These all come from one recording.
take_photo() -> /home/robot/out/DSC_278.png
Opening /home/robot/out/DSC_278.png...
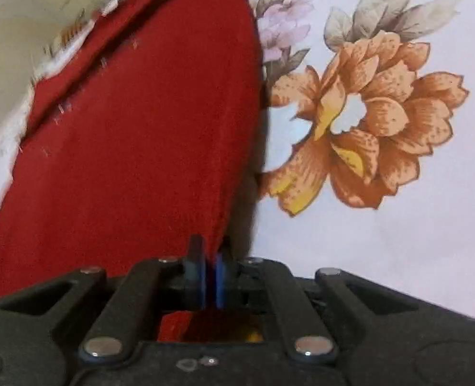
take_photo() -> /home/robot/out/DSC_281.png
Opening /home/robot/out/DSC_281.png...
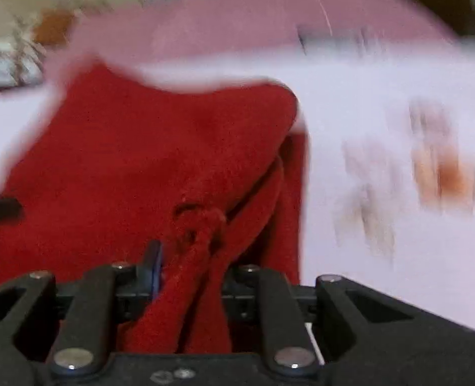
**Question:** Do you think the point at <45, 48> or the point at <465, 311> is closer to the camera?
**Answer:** the point at <465, 311>

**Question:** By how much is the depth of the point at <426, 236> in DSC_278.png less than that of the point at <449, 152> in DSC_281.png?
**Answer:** 13.3 cm

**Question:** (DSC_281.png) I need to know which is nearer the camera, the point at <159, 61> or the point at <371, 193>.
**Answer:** the point at <371, 193>

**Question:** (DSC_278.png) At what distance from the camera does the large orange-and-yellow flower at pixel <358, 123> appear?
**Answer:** roughly 14.6 cm

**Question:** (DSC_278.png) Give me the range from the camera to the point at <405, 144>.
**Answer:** roughly 13.0 cm

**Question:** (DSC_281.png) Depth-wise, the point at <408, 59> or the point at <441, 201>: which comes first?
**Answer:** the point at <441, 201>

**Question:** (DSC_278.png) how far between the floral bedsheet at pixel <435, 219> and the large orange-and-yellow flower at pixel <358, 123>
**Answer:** roughly 5.5 cm

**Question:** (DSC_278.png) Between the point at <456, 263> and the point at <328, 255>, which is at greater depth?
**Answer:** the point at <328, 255>

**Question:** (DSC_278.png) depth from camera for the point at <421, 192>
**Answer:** roughly 11.8 cm

